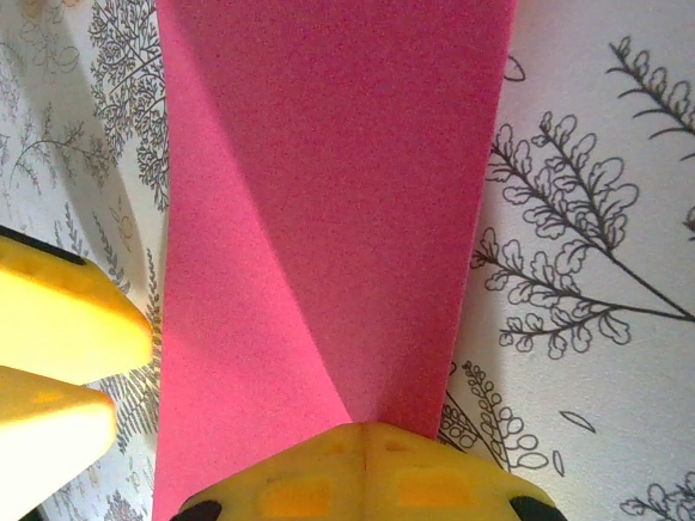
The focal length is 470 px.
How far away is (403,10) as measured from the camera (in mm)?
73

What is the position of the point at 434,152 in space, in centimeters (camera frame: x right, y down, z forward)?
(1.4, -1.7, 7.4)

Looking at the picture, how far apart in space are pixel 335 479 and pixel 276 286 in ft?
0.157

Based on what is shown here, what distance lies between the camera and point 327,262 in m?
0.093

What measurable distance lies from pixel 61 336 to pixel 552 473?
13.8cm

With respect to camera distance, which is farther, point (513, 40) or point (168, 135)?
point (168, 135)

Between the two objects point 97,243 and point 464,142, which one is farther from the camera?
point 97,243

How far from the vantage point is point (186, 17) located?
114 millimetres

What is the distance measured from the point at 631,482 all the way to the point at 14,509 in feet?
0.386

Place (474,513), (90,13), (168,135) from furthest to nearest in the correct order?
(90,13), (168,135), (474,513)

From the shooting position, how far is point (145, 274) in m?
0.154

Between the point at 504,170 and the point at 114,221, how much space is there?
14.2cm

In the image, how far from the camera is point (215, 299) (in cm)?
12.4

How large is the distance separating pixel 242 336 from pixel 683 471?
9.3 centimetres

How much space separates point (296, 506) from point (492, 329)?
4.1 cm

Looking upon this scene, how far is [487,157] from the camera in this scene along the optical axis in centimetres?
6.9

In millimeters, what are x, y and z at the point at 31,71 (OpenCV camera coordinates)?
(-133, -80, 199)

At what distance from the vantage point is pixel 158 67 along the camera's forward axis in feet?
0.423

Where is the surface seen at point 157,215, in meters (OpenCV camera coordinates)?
(-0.057, -0.014, 0.143)

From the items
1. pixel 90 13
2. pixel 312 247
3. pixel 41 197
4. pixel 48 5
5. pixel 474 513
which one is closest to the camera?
pixel 474 513

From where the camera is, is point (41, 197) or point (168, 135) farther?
point (41, 197)

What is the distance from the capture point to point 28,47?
0.197 meters

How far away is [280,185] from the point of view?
10.0 centimetres
